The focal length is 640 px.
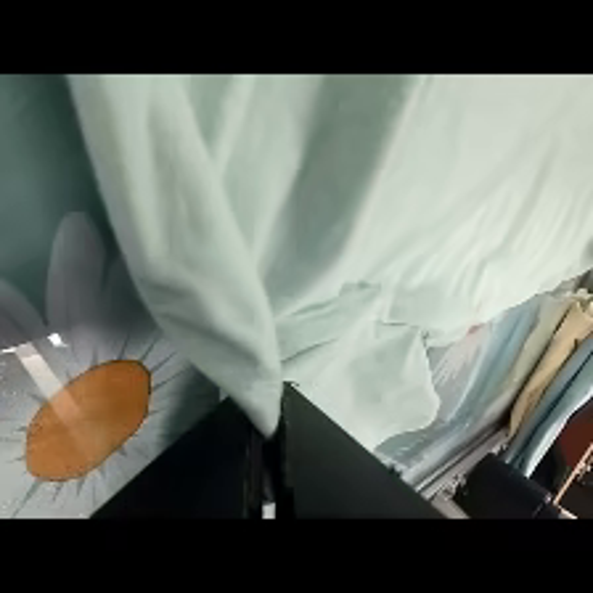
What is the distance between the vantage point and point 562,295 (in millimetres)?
611

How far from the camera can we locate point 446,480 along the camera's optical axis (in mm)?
592

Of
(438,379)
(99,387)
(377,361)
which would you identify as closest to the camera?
(99,387)

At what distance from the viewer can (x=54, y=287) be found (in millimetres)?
139

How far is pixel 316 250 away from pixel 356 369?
0.098 m

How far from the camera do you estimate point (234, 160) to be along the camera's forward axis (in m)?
0.162

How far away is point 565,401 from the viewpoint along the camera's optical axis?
2.348 ft

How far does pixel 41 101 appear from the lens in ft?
0.378

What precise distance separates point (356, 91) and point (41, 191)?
0.098 meters

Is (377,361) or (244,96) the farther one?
(377,361)

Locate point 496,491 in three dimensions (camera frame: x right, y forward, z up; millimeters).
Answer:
(218, 630, -183)

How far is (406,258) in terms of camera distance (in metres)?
0.261

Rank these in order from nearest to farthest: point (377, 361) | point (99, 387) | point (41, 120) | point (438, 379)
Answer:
point (41, 120) < point (99, 387) < point (377, 361) < point (438, 379)

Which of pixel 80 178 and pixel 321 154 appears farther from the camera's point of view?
pixel 321 154

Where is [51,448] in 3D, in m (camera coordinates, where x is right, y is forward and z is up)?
(-0.058, 0.165, -0.037)

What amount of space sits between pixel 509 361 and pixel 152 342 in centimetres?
48.0

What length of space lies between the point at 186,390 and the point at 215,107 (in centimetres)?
9.0

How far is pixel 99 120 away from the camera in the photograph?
12.0 centimetres

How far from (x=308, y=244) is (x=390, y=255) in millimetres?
58

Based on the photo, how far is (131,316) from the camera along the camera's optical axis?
0.162 metres

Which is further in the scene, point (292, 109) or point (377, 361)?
point (377, 361)

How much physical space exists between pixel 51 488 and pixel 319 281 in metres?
0.103

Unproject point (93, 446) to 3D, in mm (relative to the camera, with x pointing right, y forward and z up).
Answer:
(-51, 178, -39)
